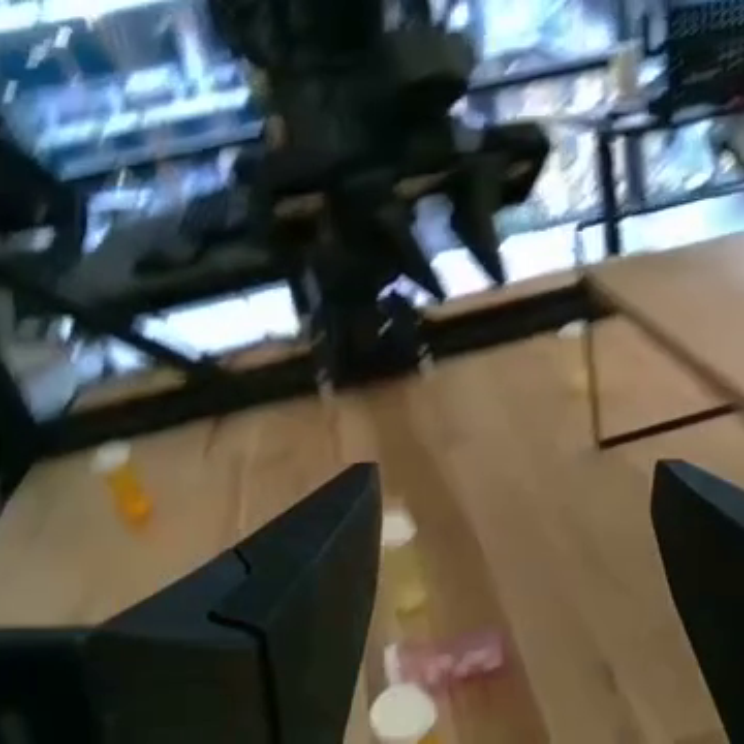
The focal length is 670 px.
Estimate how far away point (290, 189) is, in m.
0.368
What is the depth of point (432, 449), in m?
0.567
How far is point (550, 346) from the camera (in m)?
0.704
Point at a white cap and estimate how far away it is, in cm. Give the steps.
Location: (401, 714)
Opposite edges: (370, 714), (435, 714)
Span in the image = 435 - 370 = 65 px
Physical span ≈ 2.7 cm
Distance from the camera = focal length · physical span / span in the image = 670 · 2.7 / 65 = 27.8 cm
